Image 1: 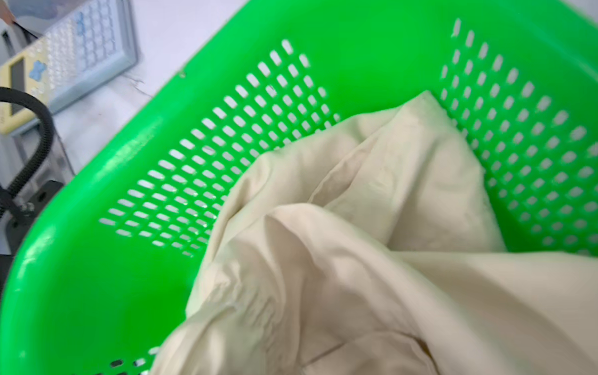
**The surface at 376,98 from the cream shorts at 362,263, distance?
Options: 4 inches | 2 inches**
4 inches

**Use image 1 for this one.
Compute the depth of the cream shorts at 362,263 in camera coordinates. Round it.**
4 inches

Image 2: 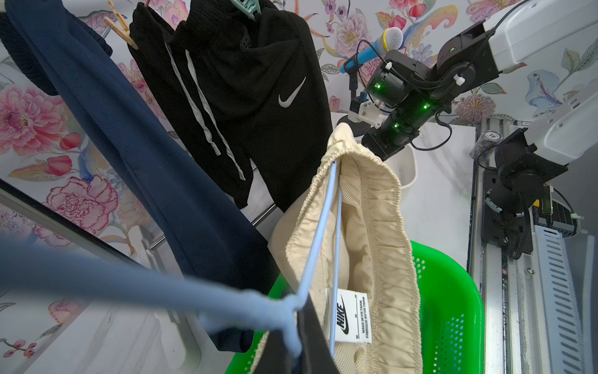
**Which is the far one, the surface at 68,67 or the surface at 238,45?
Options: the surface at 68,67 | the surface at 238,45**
the surface at 238,45

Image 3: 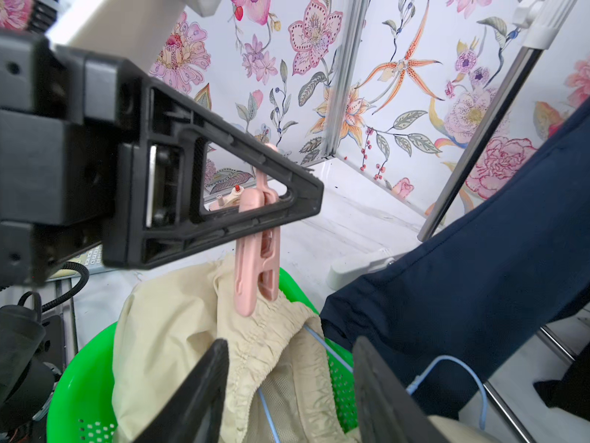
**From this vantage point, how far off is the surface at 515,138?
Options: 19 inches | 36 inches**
19 inches

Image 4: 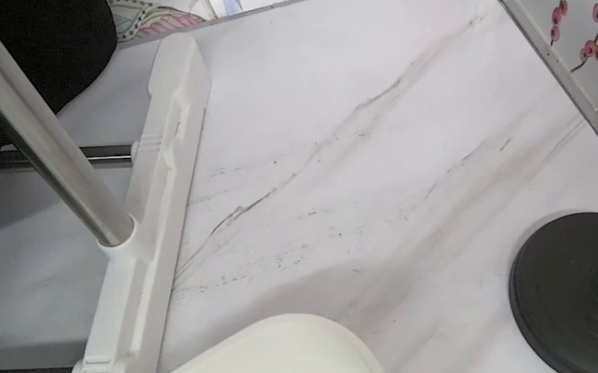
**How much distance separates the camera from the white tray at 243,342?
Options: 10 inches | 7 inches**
10 inches

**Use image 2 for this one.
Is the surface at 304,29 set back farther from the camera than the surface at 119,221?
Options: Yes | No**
No

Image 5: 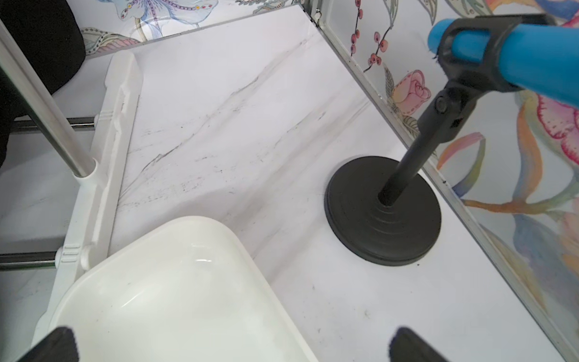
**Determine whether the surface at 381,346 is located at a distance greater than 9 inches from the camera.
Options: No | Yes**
Yes

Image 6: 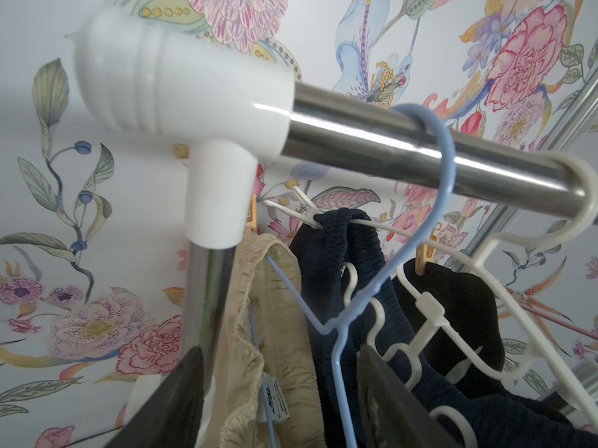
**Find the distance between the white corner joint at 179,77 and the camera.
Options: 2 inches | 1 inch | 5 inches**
2 inches

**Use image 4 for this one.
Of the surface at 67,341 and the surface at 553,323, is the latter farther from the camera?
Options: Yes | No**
No

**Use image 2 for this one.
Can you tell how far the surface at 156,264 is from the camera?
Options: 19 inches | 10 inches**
19 inches

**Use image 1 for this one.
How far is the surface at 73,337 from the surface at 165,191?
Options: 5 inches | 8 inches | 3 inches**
3 inches

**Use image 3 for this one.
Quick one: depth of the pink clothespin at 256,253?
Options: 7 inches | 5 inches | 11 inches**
5 inches

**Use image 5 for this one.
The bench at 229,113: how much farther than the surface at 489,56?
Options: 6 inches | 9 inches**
9 inches

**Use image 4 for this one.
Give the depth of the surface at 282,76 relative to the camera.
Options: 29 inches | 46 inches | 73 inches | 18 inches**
18 inches

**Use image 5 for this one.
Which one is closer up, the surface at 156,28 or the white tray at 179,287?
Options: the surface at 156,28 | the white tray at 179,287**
the white tray at 179,287

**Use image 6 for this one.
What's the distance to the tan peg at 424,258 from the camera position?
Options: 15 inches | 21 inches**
15 inches

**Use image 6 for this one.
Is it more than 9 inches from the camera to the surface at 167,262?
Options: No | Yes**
Yes

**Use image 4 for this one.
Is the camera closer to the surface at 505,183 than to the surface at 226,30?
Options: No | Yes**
Yes

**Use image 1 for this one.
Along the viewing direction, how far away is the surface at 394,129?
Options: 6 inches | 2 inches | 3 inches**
6 inches

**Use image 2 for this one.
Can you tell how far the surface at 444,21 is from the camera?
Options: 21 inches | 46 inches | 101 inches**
21 inches

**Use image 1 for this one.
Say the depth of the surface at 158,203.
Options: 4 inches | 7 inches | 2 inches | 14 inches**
7 inches

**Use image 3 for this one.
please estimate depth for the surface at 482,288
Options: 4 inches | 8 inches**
8 inches

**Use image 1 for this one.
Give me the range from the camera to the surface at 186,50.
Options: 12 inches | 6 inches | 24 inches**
12 inches

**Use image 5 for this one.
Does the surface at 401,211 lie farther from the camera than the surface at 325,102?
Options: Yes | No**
No

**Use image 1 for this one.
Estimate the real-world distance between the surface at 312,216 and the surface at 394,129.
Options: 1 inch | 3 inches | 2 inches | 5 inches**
3 inches

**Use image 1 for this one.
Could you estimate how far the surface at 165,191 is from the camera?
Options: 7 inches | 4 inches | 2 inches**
7 inches

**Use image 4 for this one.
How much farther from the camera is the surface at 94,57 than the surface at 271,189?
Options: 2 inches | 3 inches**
3 inches

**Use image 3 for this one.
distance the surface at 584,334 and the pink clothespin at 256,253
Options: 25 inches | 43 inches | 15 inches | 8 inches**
25 inches

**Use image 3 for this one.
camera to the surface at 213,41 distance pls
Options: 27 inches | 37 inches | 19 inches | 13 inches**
19 inches

